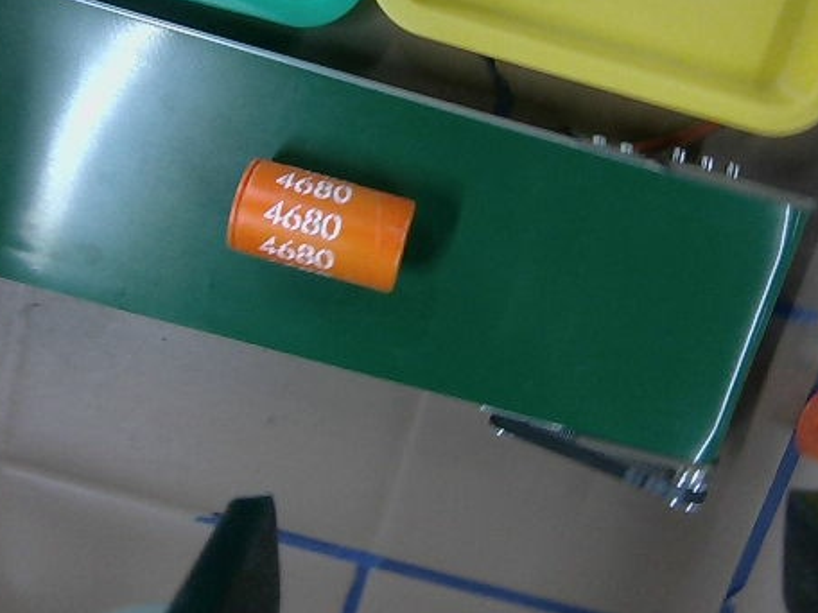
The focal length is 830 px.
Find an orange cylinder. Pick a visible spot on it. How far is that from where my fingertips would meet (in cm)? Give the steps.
Where the fingertips would meet: pixel (527, 517), depth: about 16.0 cm
Orange cylinder: pixel (300, 219), depth: about 38.9 cm
Forward = object depth - fingertip depth = 38.9 - 16.0 = 22.9 cm
Right of the fingertips: about -9.1 cm
Down from the fingertips: about -5.4 cm
Straight-line distance = sqrt(forward^2 + right^2 + down^2) = sqrt(22.9^2 + (-9.1)^2 + (-5.4)^2) = 25.2 cm
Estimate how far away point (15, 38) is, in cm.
40.4
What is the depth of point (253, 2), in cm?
43.9
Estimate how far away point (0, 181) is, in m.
0.42
